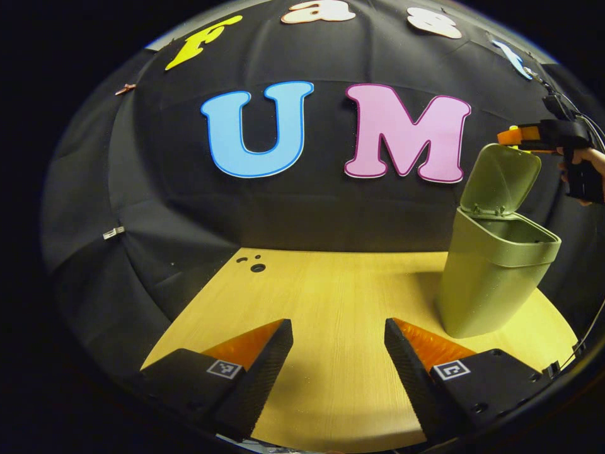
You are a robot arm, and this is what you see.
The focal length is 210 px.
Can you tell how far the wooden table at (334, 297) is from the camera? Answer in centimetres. 50.6 centimetres
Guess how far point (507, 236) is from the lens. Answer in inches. 12.1 inches
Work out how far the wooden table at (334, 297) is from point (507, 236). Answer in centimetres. 50.2 centimetres
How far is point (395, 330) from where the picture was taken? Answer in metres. 0.113 metres
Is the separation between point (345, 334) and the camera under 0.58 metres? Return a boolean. true
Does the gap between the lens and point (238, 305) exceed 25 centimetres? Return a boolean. true
